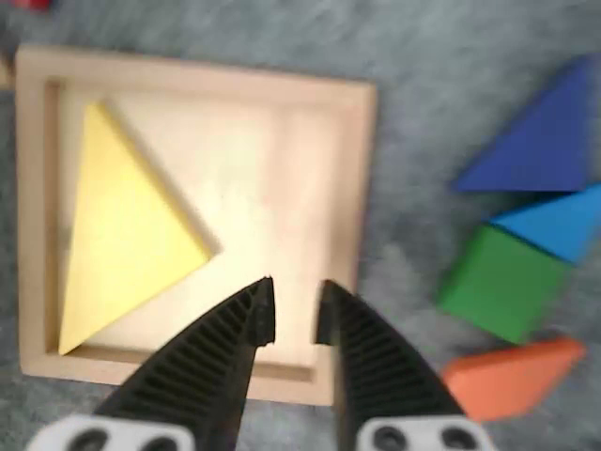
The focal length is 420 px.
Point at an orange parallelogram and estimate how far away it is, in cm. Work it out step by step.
Position in the image: (507, 377)
Edge pixels: (510, 348), (524, 412)
Apparent size = sqrt((524 - 510)**2 + (412 - 348)**2) = 66 px
Actual size ~ 2.6 cm
Distance from the camera = focal length * actual size / apparent size = 420 * 2.6 / 66 = 16.5 cm
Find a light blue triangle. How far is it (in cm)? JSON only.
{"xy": [554, 226], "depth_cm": 15.5}
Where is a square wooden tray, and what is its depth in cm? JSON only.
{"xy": [189, 77], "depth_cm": 15.0}
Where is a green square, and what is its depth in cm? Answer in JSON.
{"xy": [498, 283], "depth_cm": 15.6}
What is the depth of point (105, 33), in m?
0.15
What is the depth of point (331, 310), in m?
0.12
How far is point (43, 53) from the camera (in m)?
0.15
